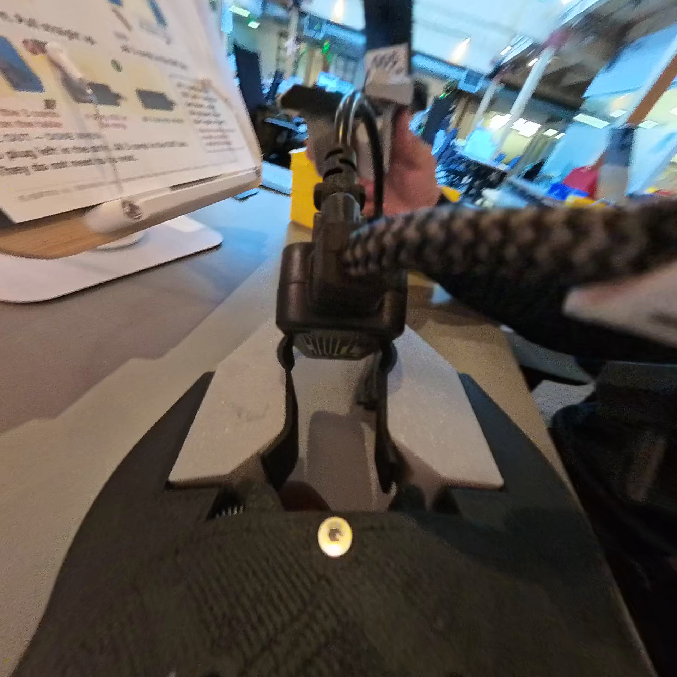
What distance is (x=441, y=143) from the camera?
191.09 inches

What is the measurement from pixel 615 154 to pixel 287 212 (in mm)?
2666

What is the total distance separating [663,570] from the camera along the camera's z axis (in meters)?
0.22

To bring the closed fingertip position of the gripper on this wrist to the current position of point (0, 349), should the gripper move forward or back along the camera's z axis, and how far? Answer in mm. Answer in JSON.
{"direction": "forward", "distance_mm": 36}

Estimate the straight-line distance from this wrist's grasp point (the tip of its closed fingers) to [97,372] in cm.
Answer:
17.3

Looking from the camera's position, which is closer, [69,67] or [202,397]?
[202,397]

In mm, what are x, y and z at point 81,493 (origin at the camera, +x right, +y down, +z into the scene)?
(-129, 78, 143)

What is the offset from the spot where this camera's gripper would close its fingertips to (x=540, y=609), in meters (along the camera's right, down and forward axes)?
(0.030, 0.055, -0.111)

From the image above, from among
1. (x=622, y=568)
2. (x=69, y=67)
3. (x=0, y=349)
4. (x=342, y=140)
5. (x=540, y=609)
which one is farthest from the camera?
(x=622, y=568)

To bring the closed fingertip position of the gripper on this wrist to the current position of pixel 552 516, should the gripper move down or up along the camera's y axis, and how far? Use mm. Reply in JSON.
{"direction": "down", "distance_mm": 50}

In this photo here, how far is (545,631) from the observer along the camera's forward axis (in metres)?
0.04

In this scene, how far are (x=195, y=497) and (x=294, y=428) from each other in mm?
28

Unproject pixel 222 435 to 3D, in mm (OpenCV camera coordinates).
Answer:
(-29, 25, 72)

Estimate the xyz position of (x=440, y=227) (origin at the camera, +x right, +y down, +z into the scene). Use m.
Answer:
(0.019, -0.021, 0.054)

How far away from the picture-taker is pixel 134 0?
221 millimetres

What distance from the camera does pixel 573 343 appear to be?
35.7 cm

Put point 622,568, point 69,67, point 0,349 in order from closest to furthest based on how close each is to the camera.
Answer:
point 69,67, point 0,349, point 622,568

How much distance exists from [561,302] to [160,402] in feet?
1.36

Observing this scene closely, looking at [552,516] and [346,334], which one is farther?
[346,334]

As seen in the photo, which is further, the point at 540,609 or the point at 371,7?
the point at 371,7

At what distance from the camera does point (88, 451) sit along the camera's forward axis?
0.516 feet

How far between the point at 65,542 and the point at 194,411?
0.397ft

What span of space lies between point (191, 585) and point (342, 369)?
0.707ft

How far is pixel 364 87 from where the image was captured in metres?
0.17

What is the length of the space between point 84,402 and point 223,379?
15.2 centimetres

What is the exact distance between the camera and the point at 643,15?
3970 mm

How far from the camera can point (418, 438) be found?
0.235 feet
